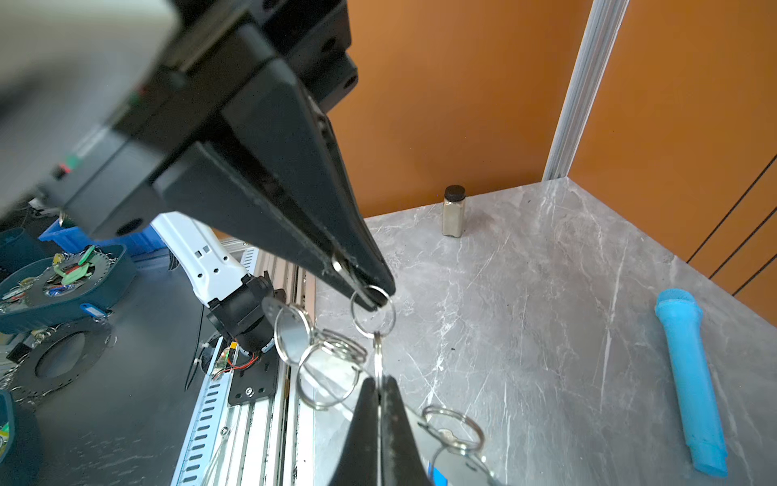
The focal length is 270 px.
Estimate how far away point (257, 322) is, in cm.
43.2
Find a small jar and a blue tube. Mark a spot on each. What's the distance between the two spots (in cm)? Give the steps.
Small jar: at (454, 201), depth ≈ 57.6 cm
Blue tube: at (678, 312), depth ≈ 39.9 cm
Difference in the image plane ≈ 33.0 cm
Depth difference = 57.6 - 39.9 = 17.7 cm
Straight-line distance = √(difference in the image plane² + depth difference²) = √(33.0² + 17.7²) = 37.4 cm
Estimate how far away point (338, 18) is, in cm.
8.8
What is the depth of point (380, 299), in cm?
10.3
